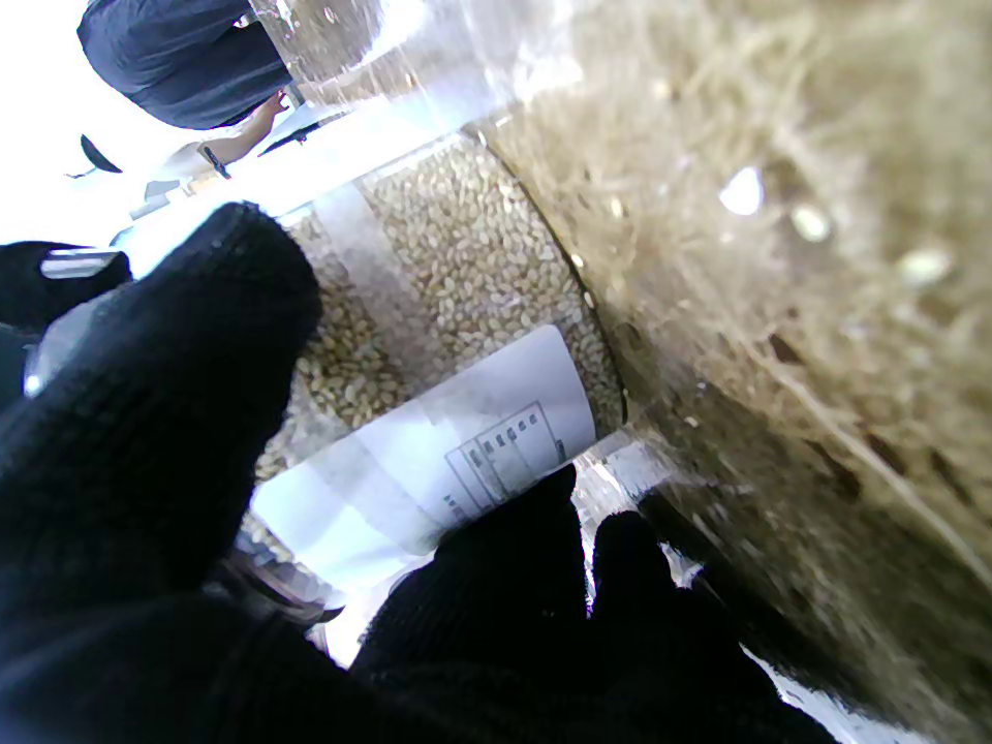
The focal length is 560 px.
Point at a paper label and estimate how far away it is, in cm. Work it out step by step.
Pixel: (453, 445)
Edge pixels: (291, 546), (583, 383)
Apparent size = √((583 − 291)² + (546 − 383)²) = 334 px
Actual size ≈ 6.1 cm
Distance from the camera = focal length × actual size ÷ apparent size = 560 × 6.1 ÷ 334 = 10.2 cm
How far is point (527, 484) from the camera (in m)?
0.117
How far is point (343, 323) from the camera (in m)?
0.099
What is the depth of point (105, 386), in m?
0.063
